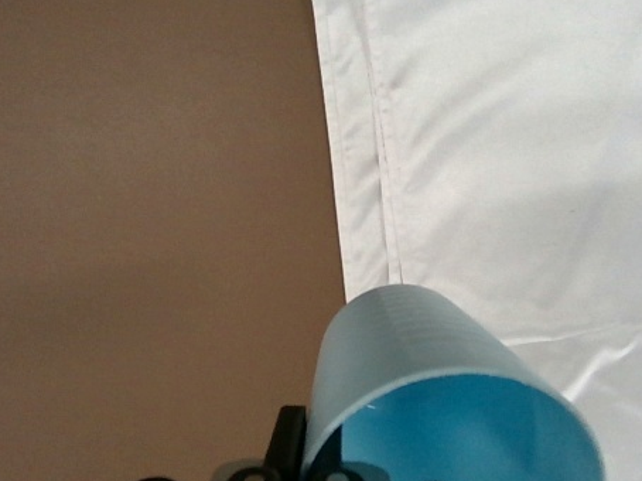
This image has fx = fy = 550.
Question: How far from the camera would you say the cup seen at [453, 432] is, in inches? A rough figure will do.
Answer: Roughly 8 in from the viewpoint.

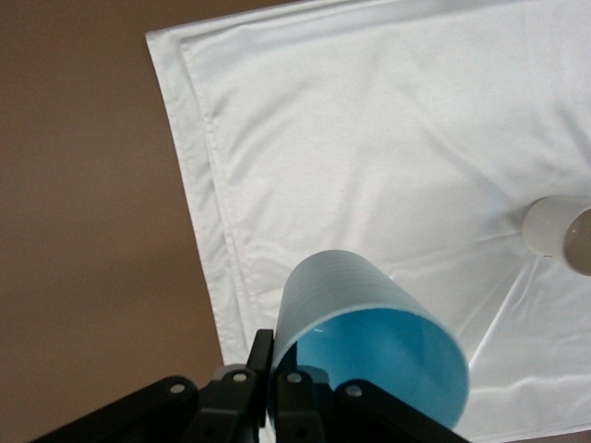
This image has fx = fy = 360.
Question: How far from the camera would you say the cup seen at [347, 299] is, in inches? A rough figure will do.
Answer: Roughly 5 in from the viewpoint.

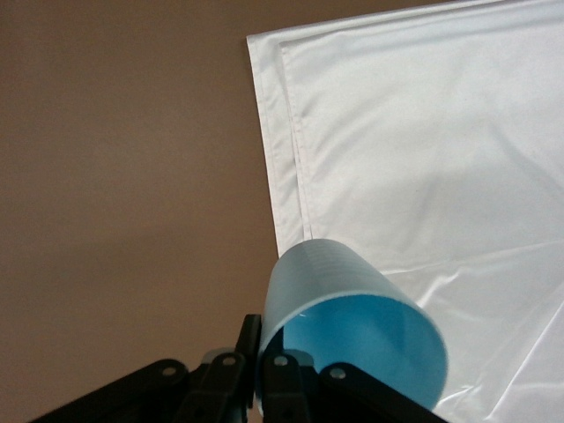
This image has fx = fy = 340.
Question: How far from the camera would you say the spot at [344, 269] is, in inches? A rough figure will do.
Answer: Roughly 6 in from the viewpoint.

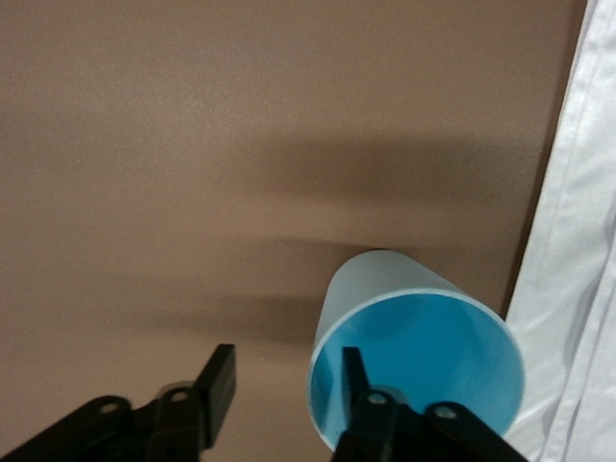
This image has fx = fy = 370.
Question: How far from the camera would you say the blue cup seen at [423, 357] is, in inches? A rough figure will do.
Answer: Roughly 8 in from the viewpoint.

